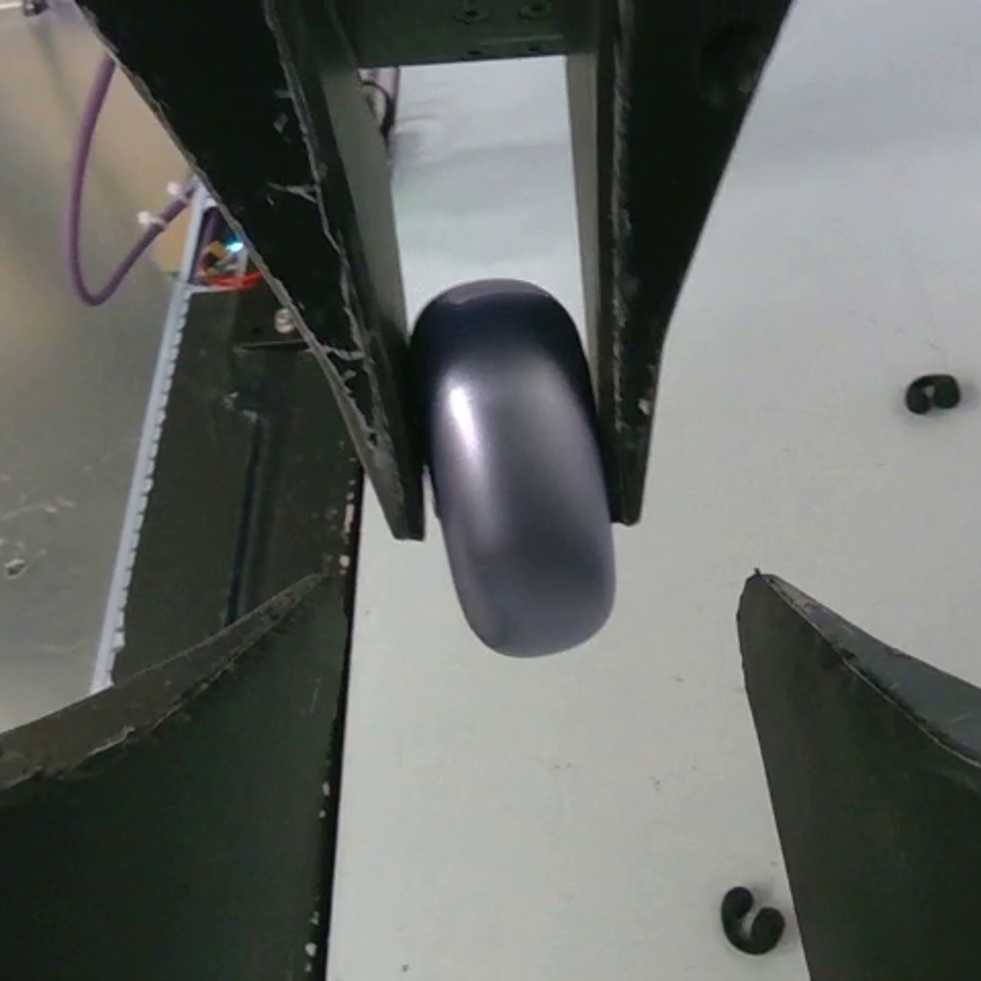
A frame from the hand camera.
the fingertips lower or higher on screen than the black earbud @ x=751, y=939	higher
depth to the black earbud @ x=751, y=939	35.3cm
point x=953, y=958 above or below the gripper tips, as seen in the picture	below
